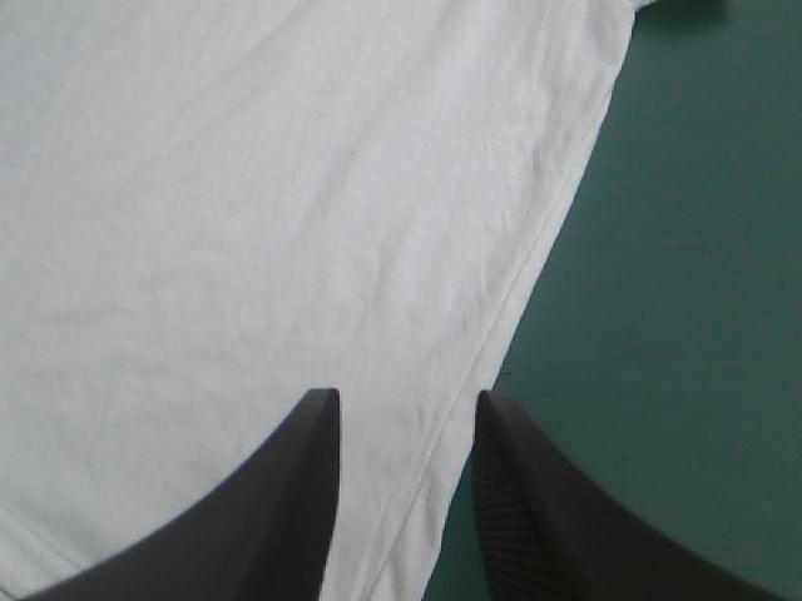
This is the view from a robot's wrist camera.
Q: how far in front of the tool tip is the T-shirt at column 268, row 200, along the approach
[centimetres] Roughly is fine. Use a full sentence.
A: Depth-wise, along the approach, the T-shirt at column 268, row 200 lies in front of the fingers by 20 cm.
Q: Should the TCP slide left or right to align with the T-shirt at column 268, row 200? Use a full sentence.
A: In this image, the T-shirt at column 268, row 200 sits on the gripper's left.
